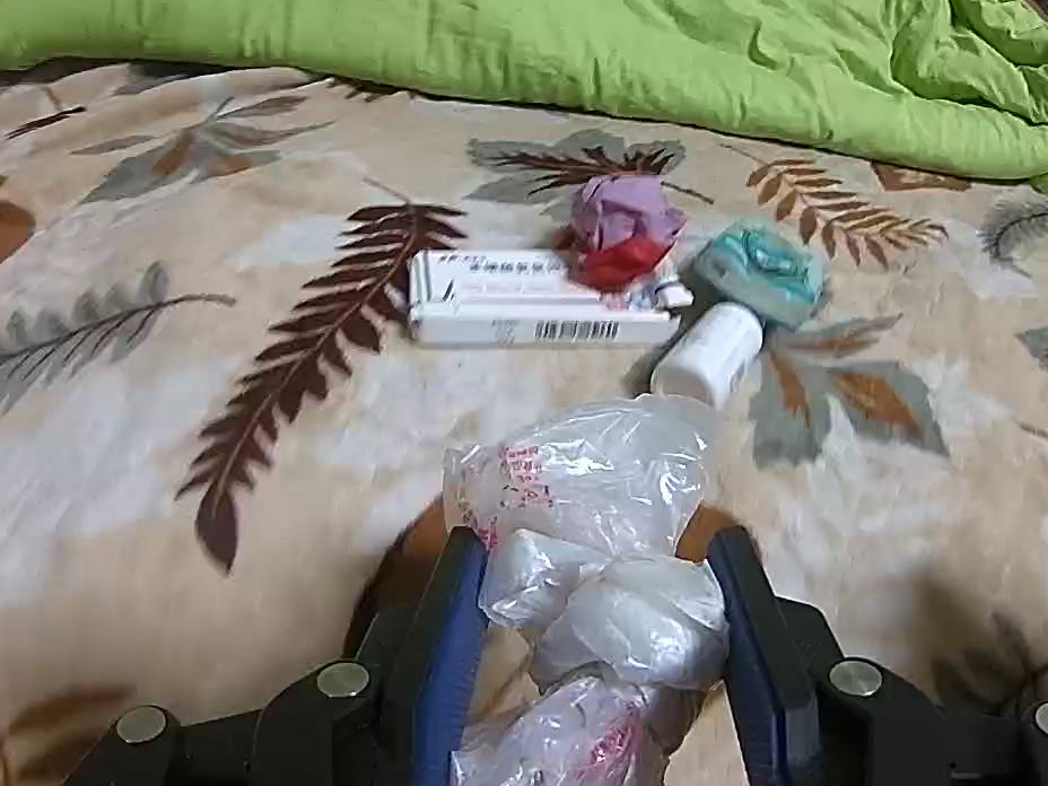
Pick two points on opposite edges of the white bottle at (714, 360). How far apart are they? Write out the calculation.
True size ≈ 2.7 cm
Edge pixels: (682, 339), (738, 376)
Apparent size = √((738 - 682)² + (376 - 339)²) = 67 px
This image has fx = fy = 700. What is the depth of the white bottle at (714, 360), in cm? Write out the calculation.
Depth = focal length · true size / apparent size = 700 · 2.7 / 67 = 28.2 cm
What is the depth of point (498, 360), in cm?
28.5
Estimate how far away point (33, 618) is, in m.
0.146
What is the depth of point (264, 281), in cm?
28.2
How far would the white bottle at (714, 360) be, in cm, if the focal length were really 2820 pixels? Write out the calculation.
Depth = focal length · true size / apparent size = 2820 · 2.7 / 67 = 113.6 cm
